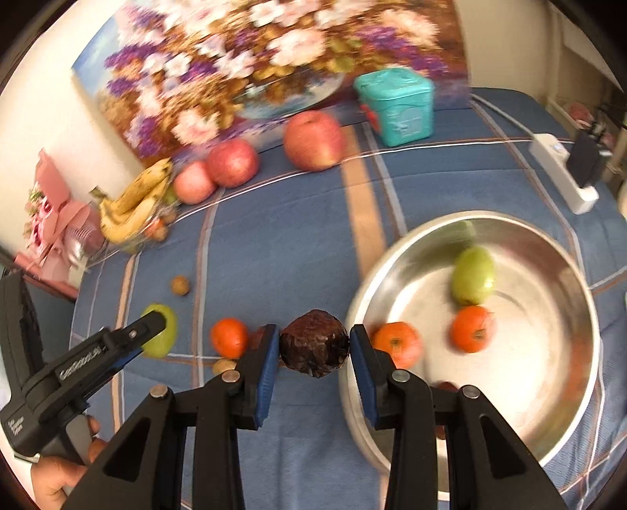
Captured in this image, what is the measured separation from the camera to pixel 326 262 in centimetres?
22.7

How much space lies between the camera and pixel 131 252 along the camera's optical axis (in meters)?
0.38

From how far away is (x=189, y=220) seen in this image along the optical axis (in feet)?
1.13

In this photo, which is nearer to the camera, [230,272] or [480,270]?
[480,270]

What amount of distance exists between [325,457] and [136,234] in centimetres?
40.1

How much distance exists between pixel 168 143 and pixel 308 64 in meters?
0.27

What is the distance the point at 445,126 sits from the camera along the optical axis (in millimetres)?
253

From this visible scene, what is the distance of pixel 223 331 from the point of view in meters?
0.21

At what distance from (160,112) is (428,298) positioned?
45.1 cm

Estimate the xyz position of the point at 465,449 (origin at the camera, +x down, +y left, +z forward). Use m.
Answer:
(0.052, -0.044, 0.044)

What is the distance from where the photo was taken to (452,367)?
15.7cm

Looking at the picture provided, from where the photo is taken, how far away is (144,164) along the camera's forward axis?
0.35 metres

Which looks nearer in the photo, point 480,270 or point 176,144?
point 480,270

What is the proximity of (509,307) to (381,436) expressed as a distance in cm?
14.9

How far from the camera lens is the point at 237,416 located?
6.3 centimetres

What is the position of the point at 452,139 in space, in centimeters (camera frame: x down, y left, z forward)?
(-16.8, -18.1, 24.0)

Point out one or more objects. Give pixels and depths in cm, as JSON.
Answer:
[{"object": "green fruit", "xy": [472, 277], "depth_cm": 15.0}]

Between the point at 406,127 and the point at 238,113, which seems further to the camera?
the point at 238,113
